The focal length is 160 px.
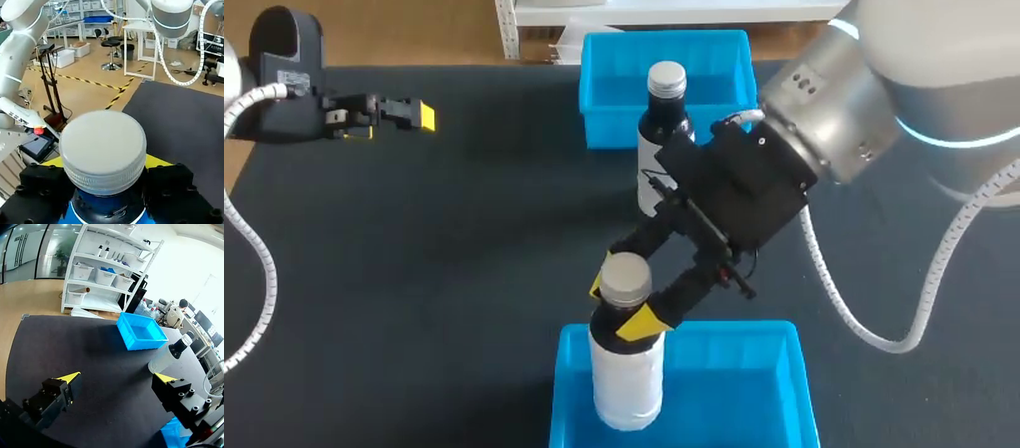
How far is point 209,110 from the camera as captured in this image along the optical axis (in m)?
0.424

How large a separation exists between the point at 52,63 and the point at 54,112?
143.4 cm

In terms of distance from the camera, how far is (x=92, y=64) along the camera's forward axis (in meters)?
2.592

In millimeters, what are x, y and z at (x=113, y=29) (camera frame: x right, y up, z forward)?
(32, 1938, 3348)

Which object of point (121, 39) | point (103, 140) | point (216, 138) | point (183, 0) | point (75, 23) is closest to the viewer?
point (103, 140)

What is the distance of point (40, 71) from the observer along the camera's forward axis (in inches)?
100.10

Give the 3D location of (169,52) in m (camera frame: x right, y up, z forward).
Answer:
(1.239, 1.264, 3.060)

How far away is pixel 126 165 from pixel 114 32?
3735 mm

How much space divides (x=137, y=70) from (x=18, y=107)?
2.212m

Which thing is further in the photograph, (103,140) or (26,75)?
(26,75)

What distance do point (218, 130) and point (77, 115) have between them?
4.548 ft

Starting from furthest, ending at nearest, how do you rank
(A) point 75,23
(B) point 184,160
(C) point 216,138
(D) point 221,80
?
(A) point 75,23 → (D) point 221,80 → (C) point 216,138 → (B) point 184,160

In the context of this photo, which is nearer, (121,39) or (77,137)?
(77,137)

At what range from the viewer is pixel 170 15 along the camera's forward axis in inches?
10.66

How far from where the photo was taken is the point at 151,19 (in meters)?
0.356

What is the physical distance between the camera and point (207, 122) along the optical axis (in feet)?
1.271

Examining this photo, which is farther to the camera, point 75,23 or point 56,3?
point 56,3

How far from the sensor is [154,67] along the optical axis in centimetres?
197.2

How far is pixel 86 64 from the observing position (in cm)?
262.4

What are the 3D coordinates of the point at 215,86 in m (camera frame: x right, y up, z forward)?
(1.559, 0.345, 1.963)

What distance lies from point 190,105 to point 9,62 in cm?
56.5

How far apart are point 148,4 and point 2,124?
52.6 cm

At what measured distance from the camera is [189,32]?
315.3 cm
